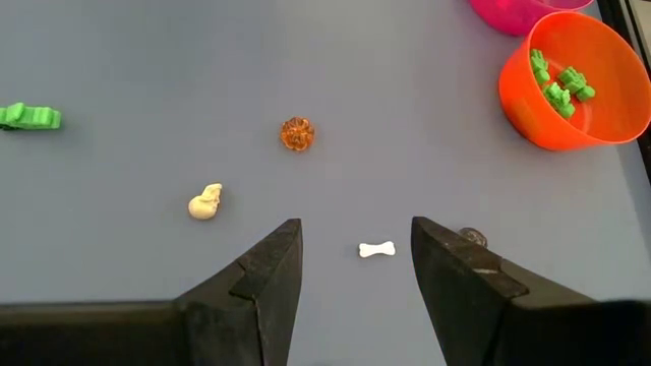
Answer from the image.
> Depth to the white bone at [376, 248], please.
Roughly 222 mm
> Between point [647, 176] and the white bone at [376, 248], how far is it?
Roughly 281 mm
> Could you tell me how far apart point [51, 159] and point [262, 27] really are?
Roughly 166 mm
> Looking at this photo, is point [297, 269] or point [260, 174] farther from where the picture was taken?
Point [260, 174]
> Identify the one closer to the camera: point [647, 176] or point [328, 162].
Point [328, 162]
